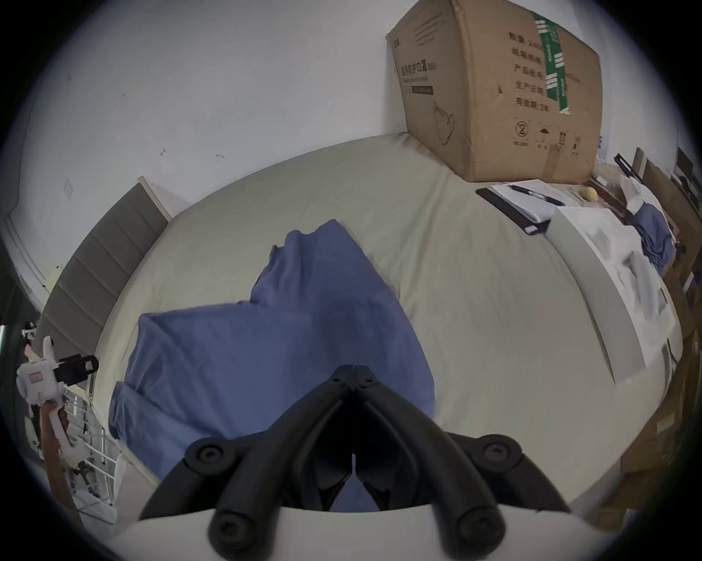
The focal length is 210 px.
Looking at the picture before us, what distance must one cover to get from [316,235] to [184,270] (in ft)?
1.370

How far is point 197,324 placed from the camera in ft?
0.985

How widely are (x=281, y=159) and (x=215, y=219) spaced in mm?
485

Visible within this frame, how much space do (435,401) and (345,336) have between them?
0.407ft

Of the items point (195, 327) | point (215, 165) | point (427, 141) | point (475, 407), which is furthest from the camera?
point (215, 165)

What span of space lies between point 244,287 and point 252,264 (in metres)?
0.057

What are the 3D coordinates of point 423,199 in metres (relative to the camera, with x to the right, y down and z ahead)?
(0.147, -0.164, 0.382)

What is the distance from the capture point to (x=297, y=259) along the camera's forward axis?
329 mm

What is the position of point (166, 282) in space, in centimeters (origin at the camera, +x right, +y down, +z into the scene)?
(-53.8, 0.4, 45.4)

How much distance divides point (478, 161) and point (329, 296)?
444 millimetres

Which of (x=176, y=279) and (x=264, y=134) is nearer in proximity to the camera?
(x=176, y=279)

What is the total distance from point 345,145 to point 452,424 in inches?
38.09

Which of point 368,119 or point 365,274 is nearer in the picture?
point 365,274

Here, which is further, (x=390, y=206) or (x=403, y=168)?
(x=403, y=168)

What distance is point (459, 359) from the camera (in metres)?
0.193

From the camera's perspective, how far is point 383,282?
10.73 inches

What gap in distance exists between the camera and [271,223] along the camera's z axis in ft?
1.516

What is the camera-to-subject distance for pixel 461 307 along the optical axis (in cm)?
22.9

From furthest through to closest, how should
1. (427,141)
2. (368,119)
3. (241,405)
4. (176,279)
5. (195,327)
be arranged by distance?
(368,119)
(427,141)
(176,279)
(195,327)
(241,405)

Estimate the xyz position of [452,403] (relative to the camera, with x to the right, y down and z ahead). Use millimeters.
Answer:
(101, 122, 168)

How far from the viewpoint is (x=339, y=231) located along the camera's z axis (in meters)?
0.348

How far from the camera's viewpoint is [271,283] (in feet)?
1.021

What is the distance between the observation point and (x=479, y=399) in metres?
0.161
